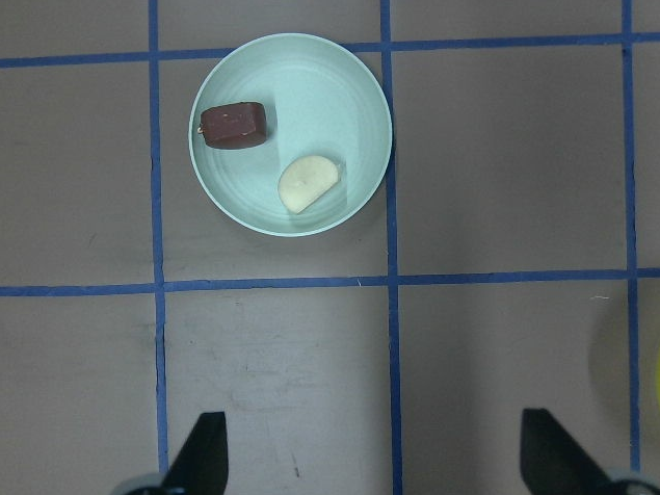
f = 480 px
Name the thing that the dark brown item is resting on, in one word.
Plate
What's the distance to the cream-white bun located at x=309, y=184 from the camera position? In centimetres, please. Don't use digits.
forty-nine centimetres
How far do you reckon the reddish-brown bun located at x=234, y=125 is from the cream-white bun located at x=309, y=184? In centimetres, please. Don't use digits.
nine centimetres
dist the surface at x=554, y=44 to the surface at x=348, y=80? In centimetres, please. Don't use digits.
twenty-one centimetres
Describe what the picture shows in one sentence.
A pale green round plate holding a dark reddish-brown block-like item and a cream-white half-round item sits on a grey surface marked with a grid of blue lines, with dark gripper fingers at the bottom edge.
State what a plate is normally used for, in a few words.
Holding or serving food
